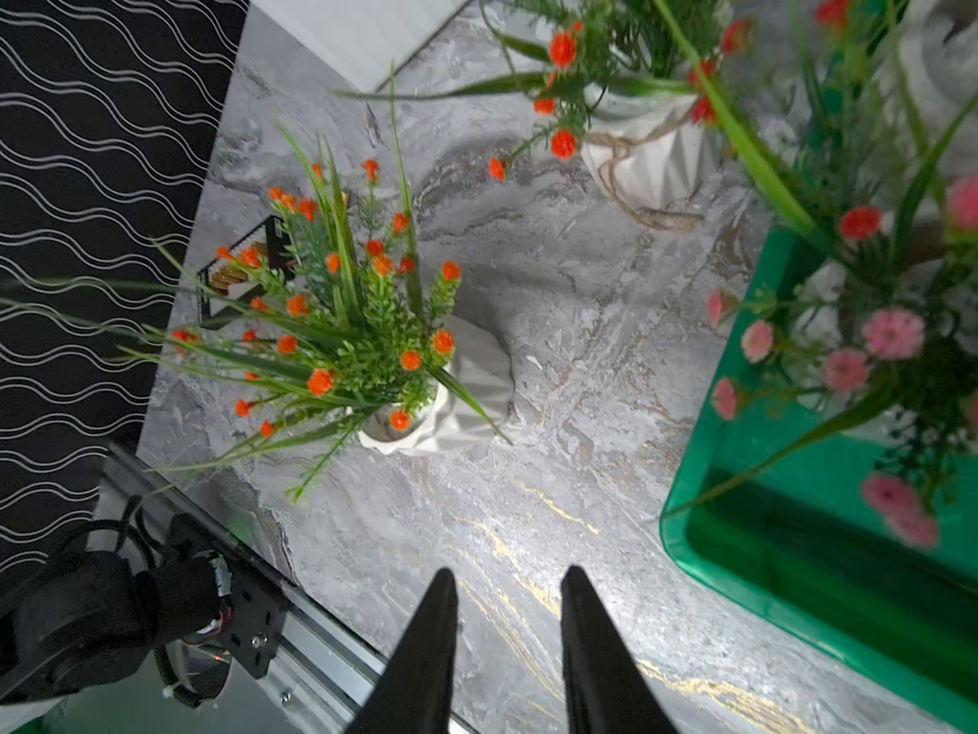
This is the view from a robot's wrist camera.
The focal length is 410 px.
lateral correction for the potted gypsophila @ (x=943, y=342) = right
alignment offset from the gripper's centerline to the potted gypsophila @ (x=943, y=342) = right by 11 centimeters, then up by 4 centimeters
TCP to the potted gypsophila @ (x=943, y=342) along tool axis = 3 centimeters
